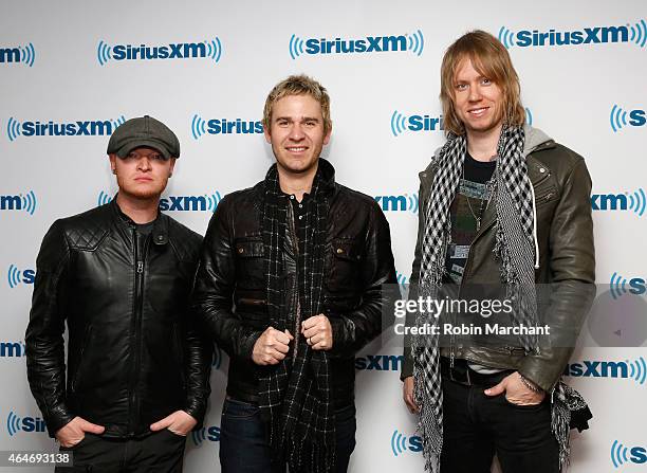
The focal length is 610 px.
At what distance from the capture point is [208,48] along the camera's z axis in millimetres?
2570

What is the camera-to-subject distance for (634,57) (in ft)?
7.60

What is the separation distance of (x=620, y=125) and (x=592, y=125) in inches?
4.0

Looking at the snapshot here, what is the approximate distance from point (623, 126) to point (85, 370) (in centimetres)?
211

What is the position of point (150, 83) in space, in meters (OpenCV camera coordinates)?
(-0.74, -0.66, 2.61)

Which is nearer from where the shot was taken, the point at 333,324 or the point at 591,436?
the point at 333,324

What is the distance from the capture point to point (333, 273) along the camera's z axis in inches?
75.6

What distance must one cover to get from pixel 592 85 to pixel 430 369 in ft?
4.27

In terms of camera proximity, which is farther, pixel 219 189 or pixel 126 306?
pixel 219 189

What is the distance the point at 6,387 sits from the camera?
2.70 meters

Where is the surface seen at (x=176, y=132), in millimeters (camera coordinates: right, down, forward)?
(-628, -441, 2584)

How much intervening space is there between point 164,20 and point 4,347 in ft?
5.25

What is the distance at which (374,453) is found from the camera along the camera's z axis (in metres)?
2.48

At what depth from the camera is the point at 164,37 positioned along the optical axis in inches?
102

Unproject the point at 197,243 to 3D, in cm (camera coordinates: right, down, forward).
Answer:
(-44, 3, 210)

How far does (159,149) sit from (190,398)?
825 millimetres

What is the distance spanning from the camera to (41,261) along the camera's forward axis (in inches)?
75.3

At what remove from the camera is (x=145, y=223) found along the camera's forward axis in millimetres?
1998

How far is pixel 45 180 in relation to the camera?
2.67 m

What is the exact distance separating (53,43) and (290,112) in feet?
4.52
